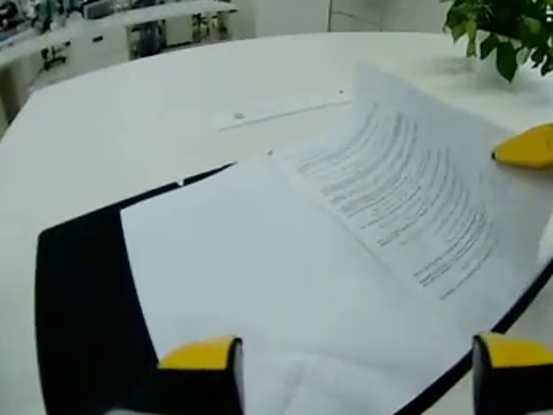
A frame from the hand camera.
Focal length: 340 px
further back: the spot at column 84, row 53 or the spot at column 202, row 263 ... The spot at column 84, row 53
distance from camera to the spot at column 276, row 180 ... 36.0 cm
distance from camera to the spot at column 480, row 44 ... 64.6 cm
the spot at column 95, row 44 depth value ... 177.9 cm
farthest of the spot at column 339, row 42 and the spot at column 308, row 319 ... The spot at column 339, row 42
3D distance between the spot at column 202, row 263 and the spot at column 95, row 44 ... 216.7 cm
